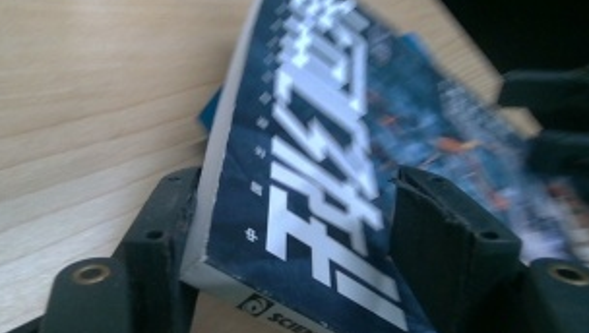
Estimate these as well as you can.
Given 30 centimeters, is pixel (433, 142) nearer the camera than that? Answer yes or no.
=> yes
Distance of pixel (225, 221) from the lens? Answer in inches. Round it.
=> approximately 3 inches
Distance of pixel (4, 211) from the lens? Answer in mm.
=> approximately 118 millimeters
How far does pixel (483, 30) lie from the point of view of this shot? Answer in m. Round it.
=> approximately 0.64 meters
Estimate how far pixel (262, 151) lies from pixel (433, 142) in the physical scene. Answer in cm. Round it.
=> approximately 11 centimeters
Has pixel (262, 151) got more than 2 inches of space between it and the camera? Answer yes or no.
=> yes
